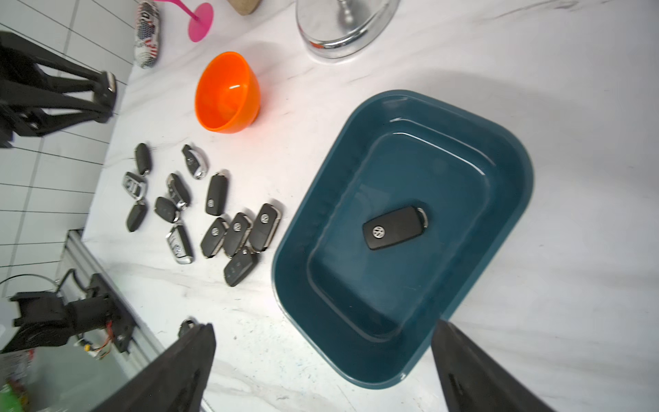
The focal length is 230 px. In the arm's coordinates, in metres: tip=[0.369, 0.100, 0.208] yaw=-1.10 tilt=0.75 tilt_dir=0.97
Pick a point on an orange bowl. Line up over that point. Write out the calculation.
Orange bowl: at (227, 99)
Spot straight below the gripper: (389, 281)
Error right in the image ≈ -0.247 m
Error up in the image ≈ 0.264 m
Image right, in the arm's axes = (cos(yaw), sin(yaw)) = (cos(-1.10), sin(-1.10)) = (0.454, -0.891)
Image up, in the arm's axes = (-sin(yaw), cos(yaw)) = (0.891, 0.454)
Move = error right × image right + error up × image up = -0.247 × (0.454, -0.891) + 0.264 × (0.891, 0.454) = (0.123, 0.340) m
Target = tip + move = (0.369, 0.100) + (0.123, 0.340) = (0.492, 0.440) m
Distance to move = √(0.123² + 0.340²) = 0.362 m
Lined up before moving (within 0.02 m)? 0.362 ≥ 0.02, so no
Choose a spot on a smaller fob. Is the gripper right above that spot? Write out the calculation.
Smaller fob: at (241, 265)
Spot straight below the gripper: (389, 281)
Error right in the image ≈ -0.213 m
Error up in the image ≈ 0.012 m
Image right, in the arm's axes = (cos(yaw), sin(yaw)) = (cos(-1.10), sin(-1.10)) = (0.454, -0.891)
Image up, in the arm's axes = (-sin(yaw), cos(yaw)) = (0.891, 0.454)
Move = error right × image right + error up × image up = -0.213 × (0.454, -0.891) + 0.012 × (0.891, 0.454) = (-0.086, 0.195) m
Target = tip + move = (0.369, 0.100) + (-0.086, 0.195) = (0.283, 0.295) m
Distance to move = √((-0.086)² + 0.195²) = 0.213 m
Lined up (within 0.02 m)? 0.213 ≥ 0.02, so no
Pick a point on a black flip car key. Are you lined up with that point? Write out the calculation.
Black flip car key: at (214, 238)
Spot straight below the gripper: (389, 281)
Error right in the image ≈ -0.276 m
Error up in the image ≈ 0.050 m
Image right, in the arm's axes = (cos(yaw), sin(yaw)) = (cos(-1.10), sin(-1.10)) = (0.454, -0.891)
Image up, in the arm's axes = (-sin(yaw), cos(yaw)) = (0.891, 0.454)
Move = error right × image right + error up × image up = -0.276 × (0.454, -0.891) + 0.050 × (0.891, 0.454) = (-0.081, 0.269) m
Target = tip + move = (0.369, 0.100) + (-0.081, 0.269) = (0.288, 0.369) m
Distance to move = √((-0.081)² + 0.269²) = 0.281 m
Lined up (within 0.02 m)? 0.281 ≥ 0.02, so no
